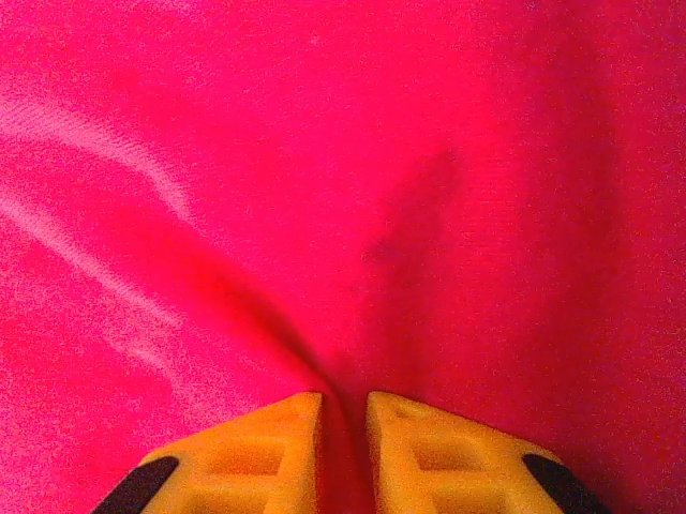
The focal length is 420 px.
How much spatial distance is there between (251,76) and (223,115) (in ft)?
0.034

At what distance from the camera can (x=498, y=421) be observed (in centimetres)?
7.8

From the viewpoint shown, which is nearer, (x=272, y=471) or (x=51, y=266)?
(x=272, y=471)

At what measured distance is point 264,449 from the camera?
0.234 feet

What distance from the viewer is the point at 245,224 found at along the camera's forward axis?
0.089 m

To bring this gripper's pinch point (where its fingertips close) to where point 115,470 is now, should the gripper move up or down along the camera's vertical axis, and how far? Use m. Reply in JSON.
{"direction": "down", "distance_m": 0.019}

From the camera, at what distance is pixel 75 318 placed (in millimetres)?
101

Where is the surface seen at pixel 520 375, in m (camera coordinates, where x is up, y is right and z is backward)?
(-0.022, 0.031, -0.074)

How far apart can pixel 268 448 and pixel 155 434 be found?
0.146 ft

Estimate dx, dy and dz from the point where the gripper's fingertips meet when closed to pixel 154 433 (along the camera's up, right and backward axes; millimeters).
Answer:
(-8, -47, -6)

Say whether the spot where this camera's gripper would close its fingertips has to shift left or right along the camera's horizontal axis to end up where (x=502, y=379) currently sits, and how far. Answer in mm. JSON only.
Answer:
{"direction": "right", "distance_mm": 28}

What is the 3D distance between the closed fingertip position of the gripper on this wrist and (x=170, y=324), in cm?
4.5

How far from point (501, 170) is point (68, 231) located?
9.6 cm

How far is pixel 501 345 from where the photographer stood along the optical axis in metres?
0.074

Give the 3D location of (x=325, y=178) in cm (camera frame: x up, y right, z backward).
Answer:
(1.5, -0.4, -8.1)

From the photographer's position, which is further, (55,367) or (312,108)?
(55,367)

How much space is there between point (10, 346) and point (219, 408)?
5.6 cm

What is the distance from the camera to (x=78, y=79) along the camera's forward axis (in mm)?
93

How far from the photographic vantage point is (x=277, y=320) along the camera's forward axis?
0.300 feet

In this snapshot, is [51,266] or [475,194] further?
[51,266]

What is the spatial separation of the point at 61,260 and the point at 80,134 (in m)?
0.030

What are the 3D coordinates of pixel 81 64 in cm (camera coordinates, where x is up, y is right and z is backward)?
(4.2, -5.9, -9.3)

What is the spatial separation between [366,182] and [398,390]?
42 mm

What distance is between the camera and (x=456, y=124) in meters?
0.068

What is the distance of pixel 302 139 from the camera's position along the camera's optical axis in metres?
0.081
